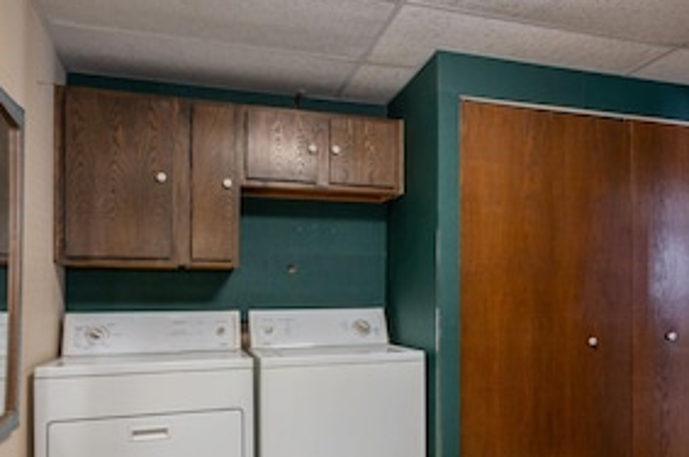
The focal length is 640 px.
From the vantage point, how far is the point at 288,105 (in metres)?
3.60

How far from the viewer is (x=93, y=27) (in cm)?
286

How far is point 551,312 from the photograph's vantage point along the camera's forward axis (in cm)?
284

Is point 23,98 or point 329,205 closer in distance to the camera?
point 23,98

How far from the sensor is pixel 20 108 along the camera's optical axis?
7.89 feet

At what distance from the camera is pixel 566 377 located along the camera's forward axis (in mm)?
2816

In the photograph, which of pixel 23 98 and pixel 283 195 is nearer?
pixel 23 98

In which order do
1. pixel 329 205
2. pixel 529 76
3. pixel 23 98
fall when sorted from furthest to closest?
pixel 329 205 > pixel 529 76 > pixel 23 98

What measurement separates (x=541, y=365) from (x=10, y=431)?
207cm

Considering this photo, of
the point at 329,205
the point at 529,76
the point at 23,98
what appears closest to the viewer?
the point at 23,98

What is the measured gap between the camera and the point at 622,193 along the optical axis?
9.85 ft

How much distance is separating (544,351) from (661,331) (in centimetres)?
68

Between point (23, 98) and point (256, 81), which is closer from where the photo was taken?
point (23, 98)

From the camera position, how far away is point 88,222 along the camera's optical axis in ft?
9.70

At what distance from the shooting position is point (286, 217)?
137 inches

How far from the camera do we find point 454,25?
265cm

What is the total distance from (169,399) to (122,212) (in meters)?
0.88

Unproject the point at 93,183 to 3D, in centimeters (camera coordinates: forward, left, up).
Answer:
(296, 102, 16)

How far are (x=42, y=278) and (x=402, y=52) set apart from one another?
1768 millimetres

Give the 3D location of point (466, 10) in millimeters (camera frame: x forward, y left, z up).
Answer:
(2516, -488, 814)

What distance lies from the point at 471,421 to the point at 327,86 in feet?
6.05

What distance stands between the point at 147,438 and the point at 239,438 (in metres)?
0.34

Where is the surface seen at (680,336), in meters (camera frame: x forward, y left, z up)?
(3.00, -1.73, -0.55)
